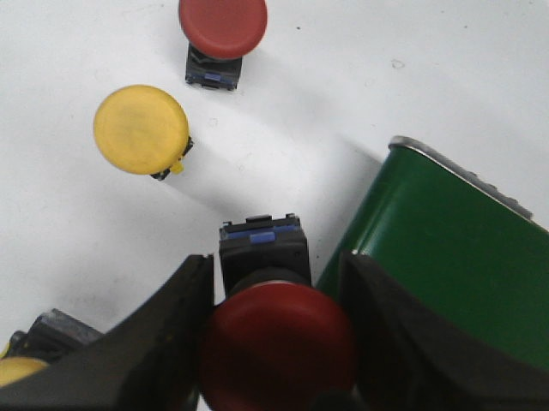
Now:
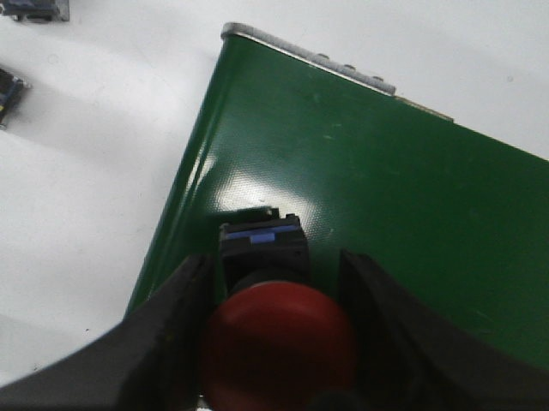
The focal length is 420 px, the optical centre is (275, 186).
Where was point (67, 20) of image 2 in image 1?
[232, 90]
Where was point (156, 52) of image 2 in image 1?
[300, 130]
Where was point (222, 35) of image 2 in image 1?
[391, 144]
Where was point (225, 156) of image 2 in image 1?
[382, 249]
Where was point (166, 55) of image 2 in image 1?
[308, 133]
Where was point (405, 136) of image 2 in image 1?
[534, 256]
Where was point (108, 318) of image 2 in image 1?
hidden
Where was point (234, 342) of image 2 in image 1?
moved
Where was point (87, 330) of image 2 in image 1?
hidden
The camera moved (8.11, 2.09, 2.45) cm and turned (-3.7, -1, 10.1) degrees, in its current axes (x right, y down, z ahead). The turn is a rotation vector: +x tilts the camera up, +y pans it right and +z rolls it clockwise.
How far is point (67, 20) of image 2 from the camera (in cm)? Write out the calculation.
Same point in image 1: (232, 90)
Lens distortion: small
With the camera's turn undone = (232, 90) rotated by (3.7, 1, -10.1) degrees = (220, 70)
Parallax in x = 220 - 67 = 153 px
Pixels from centre = 220 - 275 = -55 px
Depth = (focal length · move right - pixels from centre · move ahead) / parallax = (420 · 8.11 - (-55) · 2.45) / 153 = (3406.2 - (-134.75)) / 153 = 3540.95 / 153 = 23.1 cm
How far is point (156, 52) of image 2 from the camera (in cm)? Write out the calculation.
Same point in image 1: (300, 130)
Lens distortion: small
With the camera's turn undone = (300, 130) rotated by (3.7, 1, -10.1) degrees = (295, 98)
Parallax in x = 295 - 156 = 139 px
Pixels from centre = 295 - 275 = 20 px
Depth = (focal length · move right - pixels from centre · move ahead) / parallax = (420 · 8.11 - 20 · 2.45) / 139 = (3406.2 - 49) / 139 = 3357.2 / 139 = 24.2 cm
